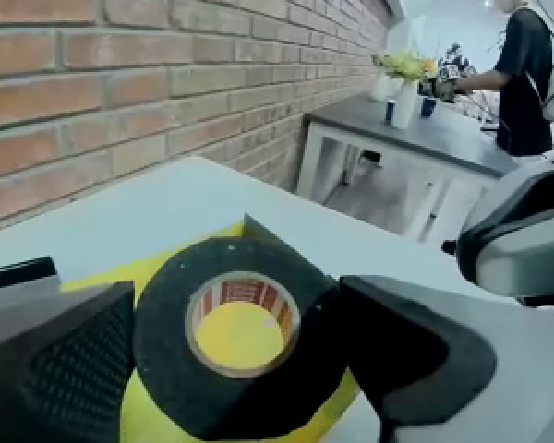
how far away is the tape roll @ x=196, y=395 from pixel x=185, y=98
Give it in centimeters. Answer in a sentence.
Going straight from pixel x=185, y=98 to the tape roll @ x=196, y=395 covers 47.4 cm.
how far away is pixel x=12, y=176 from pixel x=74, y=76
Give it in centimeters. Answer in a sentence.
Going straight from pixel x=74, y=76 to pixel x=12, y=176 covers 14.9 cm.
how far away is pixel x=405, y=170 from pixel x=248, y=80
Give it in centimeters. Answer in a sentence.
Going straight from pixel x=248, y=80 to pixel x=405, y=170 covers 244.0 cm.
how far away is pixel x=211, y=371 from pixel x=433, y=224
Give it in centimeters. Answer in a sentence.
Going straight from pixel x=433, y=224 to pixel x=211, y=371 covers 216.4 cm.
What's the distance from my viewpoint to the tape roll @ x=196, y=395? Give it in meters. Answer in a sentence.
Measured from the camera, the tape roll @ x=196, y=395 is 0.083 m away.
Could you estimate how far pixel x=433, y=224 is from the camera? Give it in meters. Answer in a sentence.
Along the camera's viewing axis, pixel x=433, y=224 is 1.935 m out.
